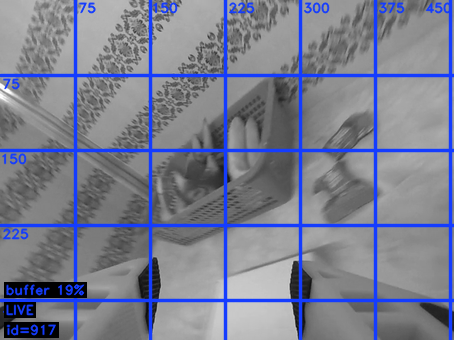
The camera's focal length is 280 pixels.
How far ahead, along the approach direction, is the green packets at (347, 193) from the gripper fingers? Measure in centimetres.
22.8 centimetres
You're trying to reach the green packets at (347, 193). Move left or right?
right
